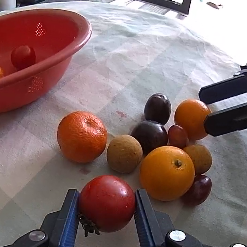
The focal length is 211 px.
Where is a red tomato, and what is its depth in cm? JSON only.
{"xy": [108, 207], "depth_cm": 10.0}
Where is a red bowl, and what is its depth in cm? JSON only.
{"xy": [58, 73], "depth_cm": 19.1}
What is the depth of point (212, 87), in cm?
18.5
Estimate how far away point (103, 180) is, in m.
0.109
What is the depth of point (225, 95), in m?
0.184
